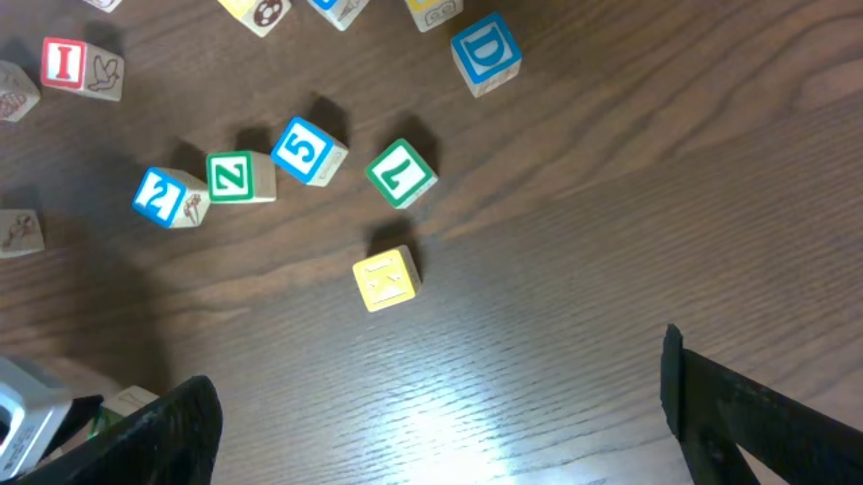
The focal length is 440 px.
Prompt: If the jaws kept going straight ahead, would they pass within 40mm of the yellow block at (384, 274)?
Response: no

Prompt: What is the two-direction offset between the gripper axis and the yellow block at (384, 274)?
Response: left by 1.0in, down by 2.1in

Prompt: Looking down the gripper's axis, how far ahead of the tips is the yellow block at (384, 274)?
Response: about 6.1in

